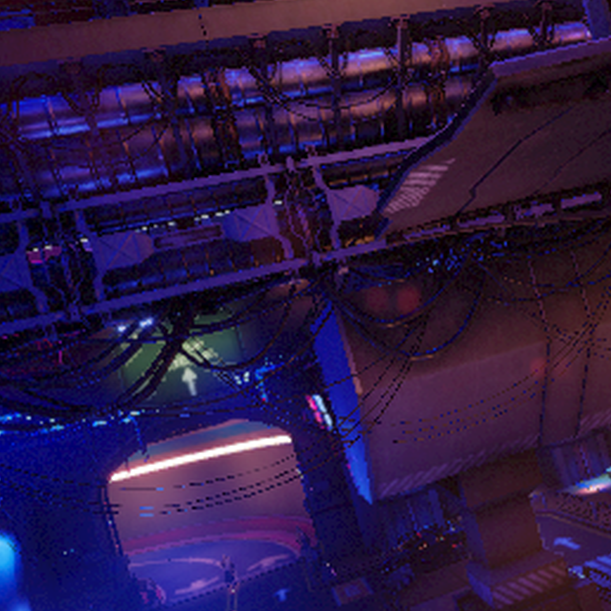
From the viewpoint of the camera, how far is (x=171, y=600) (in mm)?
55486

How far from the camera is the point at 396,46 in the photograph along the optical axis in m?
17.7

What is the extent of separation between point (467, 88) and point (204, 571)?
52.1 meters

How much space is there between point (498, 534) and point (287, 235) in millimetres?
12827

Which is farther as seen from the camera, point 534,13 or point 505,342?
point 505,342

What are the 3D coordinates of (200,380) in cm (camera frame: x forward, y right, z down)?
(5164, -616, 495)

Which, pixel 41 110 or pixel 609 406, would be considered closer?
pixel 41 110

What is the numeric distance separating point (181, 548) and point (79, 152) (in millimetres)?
66526

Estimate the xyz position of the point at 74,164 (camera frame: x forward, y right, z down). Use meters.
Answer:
(16.31, -4.20, -2.68)

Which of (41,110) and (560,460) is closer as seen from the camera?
(41,110)

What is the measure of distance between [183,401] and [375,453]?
30.5 m

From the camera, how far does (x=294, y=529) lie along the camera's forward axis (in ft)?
216

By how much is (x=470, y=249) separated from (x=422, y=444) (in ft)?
22.7

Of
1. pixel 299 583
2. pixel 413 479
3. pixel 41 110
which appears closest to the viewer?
pixel 41 110

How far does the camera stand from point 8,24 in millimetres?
64126

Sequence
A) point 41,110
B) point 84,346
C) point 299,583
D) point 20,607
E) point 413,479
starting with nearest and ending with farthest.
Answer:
point 41,110 → point 413,479 → point 20,607 → point 299,583 → point 84,346

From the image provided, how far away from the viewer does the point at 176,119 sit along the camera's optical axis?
17.1 metres

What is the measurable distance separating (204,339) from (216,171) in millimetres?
34095

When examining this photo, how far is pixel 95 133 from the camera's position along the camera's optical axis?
55.6ft

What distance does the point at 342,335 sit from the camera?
2074 cm

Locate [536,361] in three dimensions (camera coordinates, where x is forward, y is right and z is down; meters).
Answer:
(21.52, 6.90, 1.67)

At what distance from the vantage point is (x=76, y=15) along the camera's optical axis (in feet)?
211

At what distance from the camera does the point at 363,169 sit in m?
18.3
